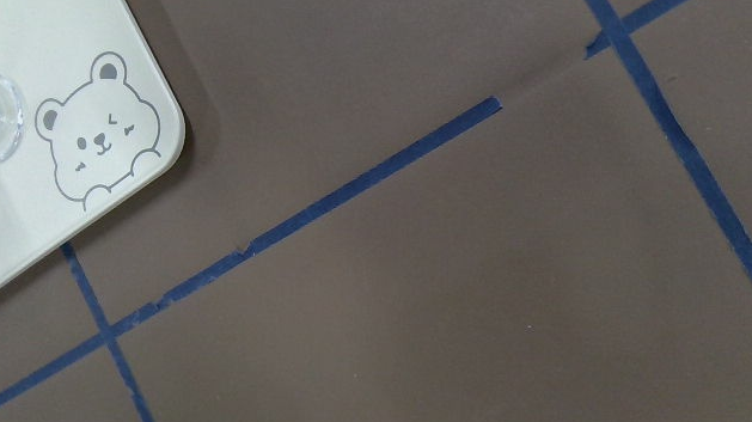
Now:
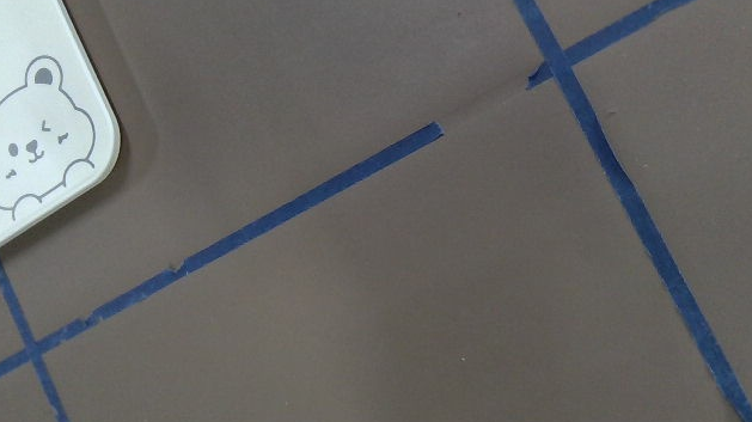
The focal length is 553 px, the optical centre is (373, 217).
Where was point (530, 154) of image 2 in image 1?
[590, 123]
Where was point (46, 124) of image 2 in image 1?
[112, 118]
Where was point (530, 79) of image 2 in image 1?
[587, 49]
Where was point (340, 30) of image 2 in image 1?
[395, 11]
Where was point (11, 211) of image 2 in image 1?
[82, 201]
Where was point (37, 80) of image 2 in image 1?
[102, 76]
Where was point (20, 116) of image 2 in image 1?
[87, 111]
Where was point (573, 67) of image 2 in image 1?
[631, 35]
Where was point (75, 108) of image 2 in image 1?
[140, 100]
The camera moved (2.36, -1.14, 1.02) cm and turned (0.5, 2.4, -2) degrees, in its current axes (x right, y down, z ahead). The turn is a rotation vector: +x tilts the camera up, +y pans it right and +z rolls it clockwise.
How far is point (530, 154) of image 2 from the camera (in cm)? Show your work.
In image 1: (590, 123)
Lens distortion: small
With the camera's turn undone = (590, 123) rotated by (-0.5, -2.4, 2) degrees = (566, 136)
Parallax in x = 566 - 530 = 36 px
Pixels from centre = 566 - 373 = 193 px
Depth = (focal length × move right - pixels from centre × move ahead) / parallax = (553 × 2.36 - 193 × 1.02) / 36 = (1305.08 - 196.86) / 36 = 1108.22 / 36 = 30.8 cm
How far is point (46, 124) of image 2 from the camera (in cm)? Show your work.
In image 1: (112, 118)
Lens distortion: small
With the camera's turn undone = (112, 118) rotated by (-0.5, -2.4, 2) degrees = (87, 111)
Parallax in x = 87 - 46 = 41 px
Pixels from centre = 87 - 373 = -286 px
Depth = (focal length × move right - pixels from centre × move ahead) / parallax = (553 × 2.36 - (-286) × 1.02) / 41 = (1305.08 - (-291.72)) / 41 = 1596.8 / 41 = 38.9 cm
